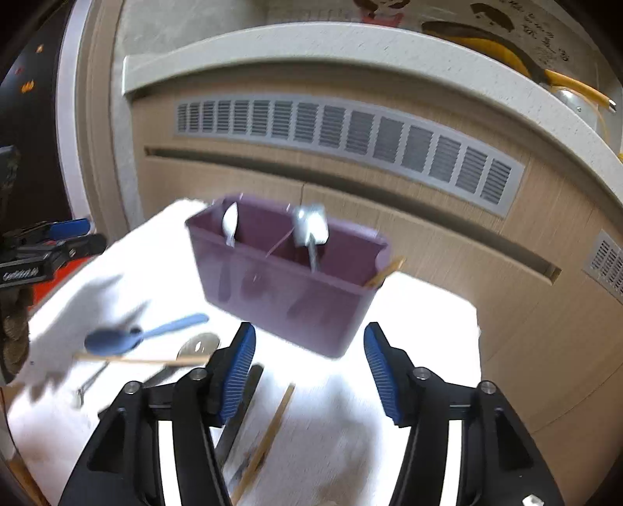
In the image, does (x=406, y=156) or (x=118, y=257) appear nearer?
(x=406, y=156)

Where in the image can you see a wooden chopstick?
(384, 274)

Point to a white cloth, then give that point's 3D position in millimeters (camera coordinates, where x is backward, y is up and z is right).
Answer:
[409,311], at (-291, -62, 130)

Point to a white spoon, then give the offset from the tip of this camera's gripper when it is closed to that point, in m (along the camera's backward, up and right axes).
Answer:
[230, 226], offset (-0.118, 0.078, -0.087)

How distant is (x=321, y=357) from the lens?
231mm

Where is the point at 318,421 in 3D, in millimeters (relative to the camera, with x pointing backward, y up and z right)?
(-179, -138, 8)

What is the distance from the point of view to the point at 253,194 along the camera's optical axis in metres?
0.389

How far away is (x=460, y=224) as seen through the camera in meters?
0.279

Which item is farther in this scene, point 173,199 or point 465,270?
point 173,199

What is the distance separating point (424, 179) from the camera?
264 millimetres

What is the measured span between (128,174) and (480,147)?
74.8 centimetres

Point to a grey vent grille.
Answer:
[351, 132]

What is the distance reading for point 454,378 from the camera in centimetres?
21.5

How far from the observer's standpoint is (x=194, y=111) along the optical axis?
333 millimetres

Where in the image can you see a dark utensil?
[241,413]

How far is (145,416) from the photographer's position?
0.174 ft

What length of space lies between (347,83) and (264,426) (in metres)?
0.380

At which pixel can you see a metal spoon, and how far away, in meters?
[197, 346], 0.211 meters

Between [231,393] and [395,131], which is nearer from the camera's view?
[231,393]

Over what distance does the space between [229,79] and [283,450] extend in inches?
18.71

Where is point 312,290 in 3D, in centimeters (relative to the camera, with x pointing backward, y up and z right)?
(-18.0, -1.9, 0.2)

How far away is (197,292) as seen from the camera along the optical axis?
276 mm

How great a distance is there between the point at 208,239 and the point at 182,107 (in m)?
0.347
